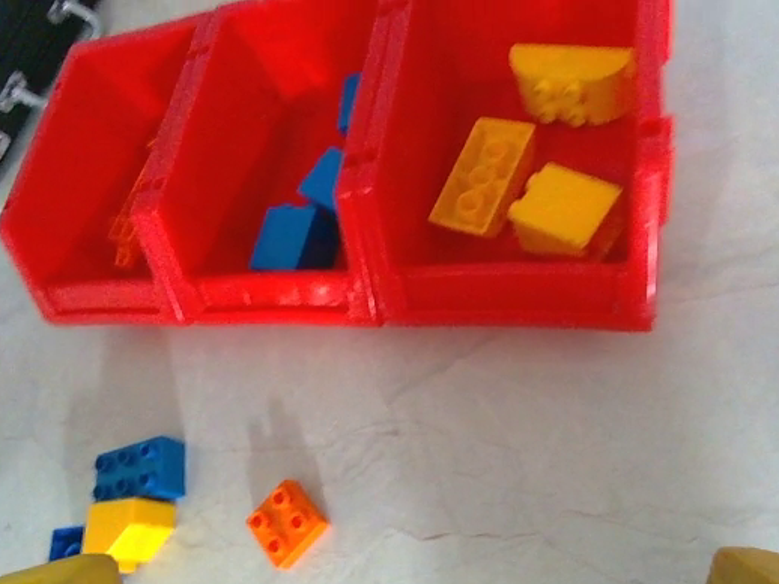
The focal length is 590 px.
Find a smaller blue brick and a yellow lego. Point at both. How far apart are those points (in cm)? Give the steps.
Smaller blue brick: at (148, 468), depth ≈ 31.8 cm
Yellow lego: at (492, 167), depth ≈ 29.7 cm
Gap in the image plane ≈ 24.0 cm
Depth gap = 31.8 - 29.7 = 2.1 cm
Straight-line distance = √(gap in the image plane² + depth gap²) = √(24.0² + 2.1²) = 24.1 cm
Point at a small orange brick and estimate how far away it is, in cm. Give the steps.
Location: (284, 524)
Edges: (263, 547), (311, 499)
Apparent size = √((311 - 263)² + (547 - 499)²) = 68 px
Real size ≈ 3.2 cm
Depth = focal length × real size / apparent size = 590 × 3.2 / 68 = 27.8 cm
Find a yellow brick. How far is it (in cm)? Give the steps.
Location: (128, 529)
Edges: (85, 527), (164, 540)
Apparent size = √((164 - 85)² + (540 - 527)²) = 80 px
Real size ≈ 4.0 cm
Depth = focal length × real size / apparent size = 590 × 4.0 / 80 = 29.5 cm
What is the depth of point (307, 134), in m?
0.382
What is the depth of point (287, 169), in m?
0.377
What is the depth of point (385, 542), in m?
0.277
